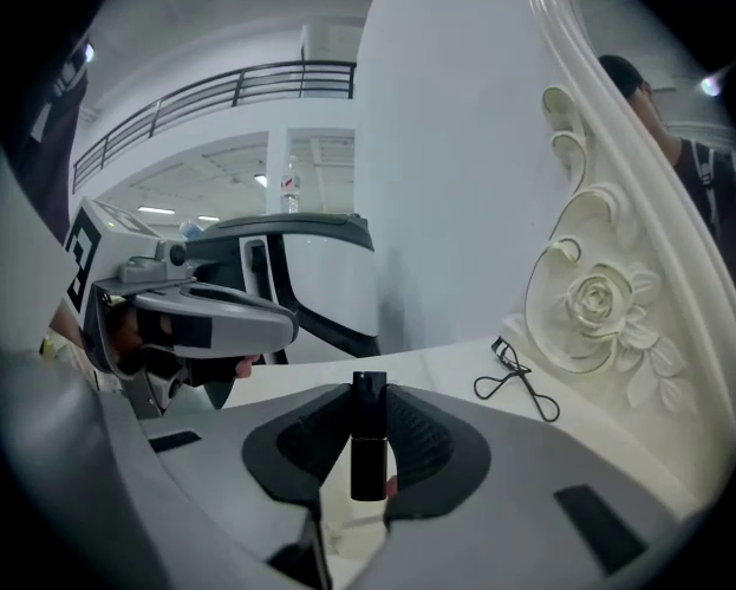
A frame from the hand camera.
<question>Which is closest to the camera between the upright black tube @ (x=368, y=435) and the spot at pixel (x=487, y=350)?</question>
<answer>the upright black tube @ (x=368, y=435)</answer>
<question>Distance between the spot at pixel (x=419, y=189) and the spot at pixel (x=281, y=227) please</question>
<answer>40.0 centimeters</answer>
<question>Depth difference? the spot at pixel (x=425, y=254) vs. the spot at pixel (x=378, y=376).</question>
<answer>37.9 centimeters</answer>
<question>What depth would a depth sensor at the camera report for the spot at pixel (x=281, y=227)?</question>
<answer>40.2 centimeters</answer>
